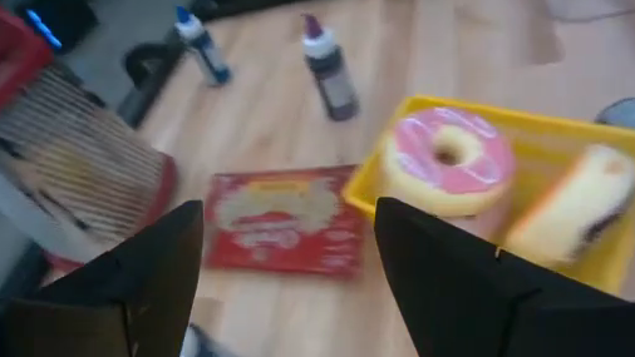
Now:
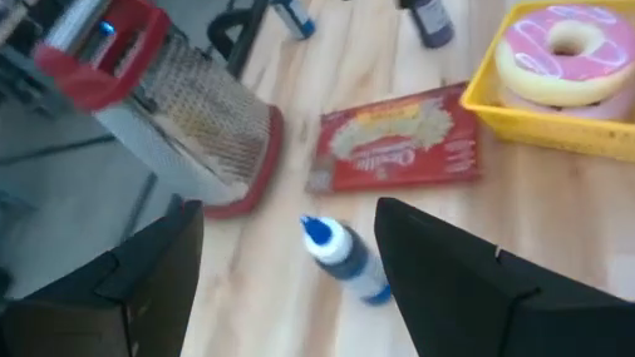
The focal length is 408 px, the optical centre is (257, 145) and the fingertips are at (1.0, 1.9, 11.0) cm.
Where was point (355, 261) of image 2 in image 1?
out of view
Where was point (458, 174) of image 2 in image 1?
[335, 269]
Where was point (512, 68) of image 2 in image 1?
[395, 167]
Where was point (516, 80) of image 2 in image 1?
[397, 181]
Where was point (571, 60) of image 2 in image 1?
[450, 170]
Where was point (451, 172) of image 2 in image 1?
[328, 265]
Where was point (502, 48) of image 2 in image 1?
[389, 143]
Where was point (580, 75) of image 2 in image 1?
[456, 187]
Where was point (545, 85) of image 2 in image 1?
[422, 192]
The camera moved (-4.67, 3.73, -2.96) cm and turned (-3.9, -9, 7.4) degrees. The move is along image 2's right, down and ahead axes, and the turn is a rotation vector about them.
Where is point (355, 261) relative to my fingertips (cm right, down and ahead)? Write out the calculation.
Match in image 1: out of view, so can't triangulate
Estimated depth ≈ 27.1 cm
Right of the camera = (x - centre x) × depth / focal length = (355 - 257) × 27.1 / 408 = 6.5 cm
Down from the camera = (y - centre y) × depth / focal length = (261 - 145) × 27.1 / 408 = 7.7 cm
From the fingertips = (right, down, depth) - fingertips = (6.5, 7.7, 27.1) - (1.0, 1.9, 11.0) = (5.5, 5.8, 16.1) cm
Would the fingertips close on that exact spot? no
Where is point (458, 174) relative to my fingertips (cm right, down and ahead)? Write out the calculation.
Match in image 1: (335, 269)
Lens distortion: small
With the camera's turn undone = (335, 269) rotated by (3.9, 9, -7.4) degrees = (416, 229)
Shift in y = 229 - 174 = 55 px
Pixels from centre = 229 - 145 = 84 px
Depth = (focal length × move down - pixels from centre × move ahead) / shift = (408 × 3.73 - 84 × (-2.96)) / 55 = (1521.84 - (-248.64)) / 55 = 1770.48 / 55 = 32.2 cm
Right of the camera = (x - centre x) × depth / focal length = (458 - 257) × 32.2 / 408 = 15.9 cm
Down from the camera = (y - centre y) × depth / focal length = (174 - 145) × 32.2 / 408 = 2.3 cm
From the fingertips = (right, down, depth) - fingertips = (15.9, 2.3, 32.2) - (1.0, 1.9, 11.0) = (14.9, 0.4, 21.2) cm
Would the fingertips close on that exact spot? no
